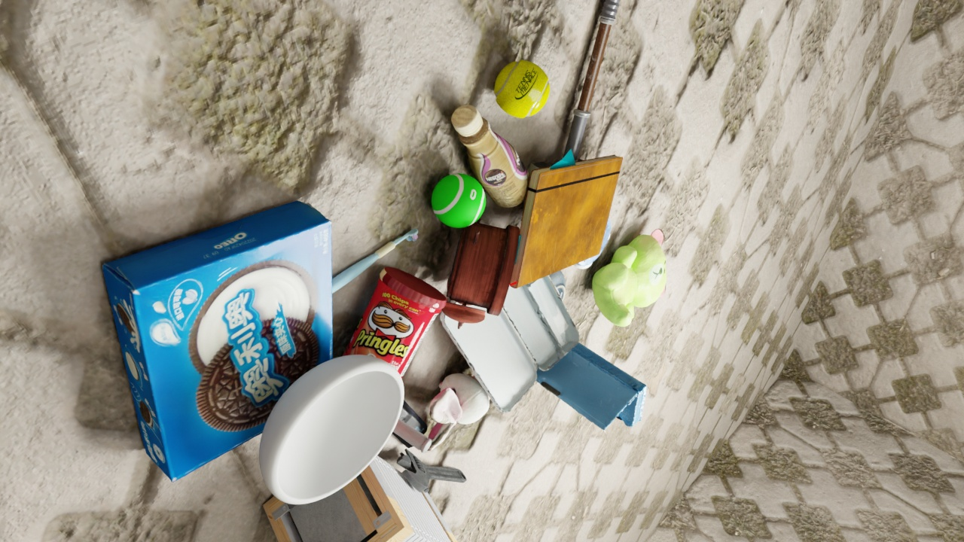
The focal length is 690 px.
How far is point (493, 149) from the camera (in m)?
0.811
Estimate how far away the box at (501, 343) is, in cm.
102.9
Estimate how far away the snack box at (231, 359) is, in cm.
68.2
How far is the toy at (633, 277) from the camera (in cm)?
129.6
